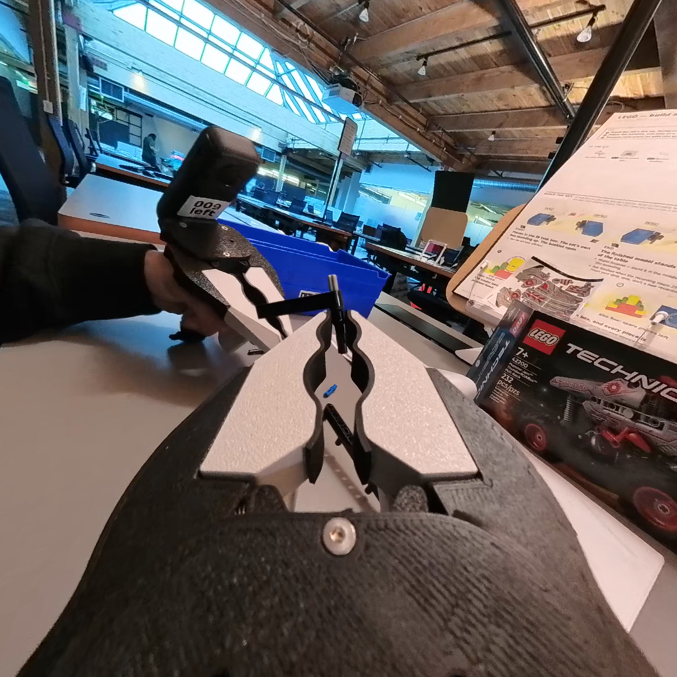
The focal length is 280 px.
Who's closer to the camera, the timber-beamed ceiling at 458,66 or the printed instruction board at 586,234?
Pretty sure it's the printed instruction board.
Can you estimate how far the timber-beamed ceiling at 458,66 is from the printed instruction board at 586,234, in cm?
It's about 573.3 centimetres.
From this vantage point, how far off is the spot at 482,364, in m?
Close to 0.401 metres.
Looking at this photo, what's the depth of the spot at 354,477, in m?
Maybe 0.212 metres.
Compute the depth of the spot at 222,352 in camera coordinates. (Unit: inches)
The spot at 222,352 sits about 12.3 inches away.
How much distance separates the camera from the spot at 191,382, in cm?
Depth: 25.4 centimetres.
